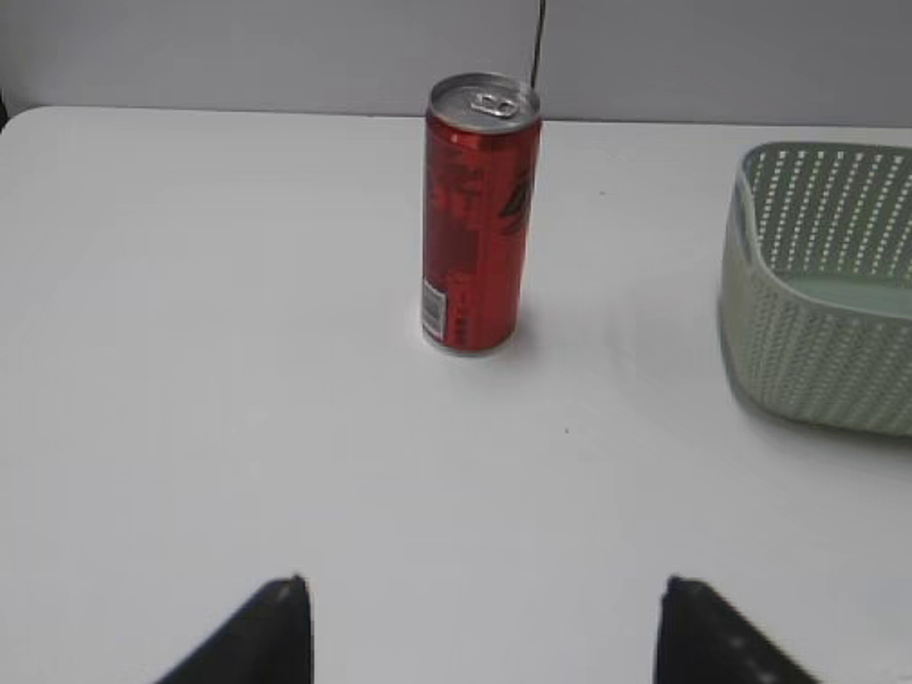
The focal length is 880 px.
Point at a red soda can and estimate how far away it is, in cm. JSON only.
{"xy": [484, 125], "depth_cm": 41.5}
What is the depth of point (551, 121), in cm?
72.0
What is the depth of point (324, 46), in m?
0.675
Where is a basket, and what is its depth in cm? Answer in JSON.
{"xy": [842, 325], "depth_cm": 41.7}
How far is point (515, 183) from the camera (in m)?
0.439
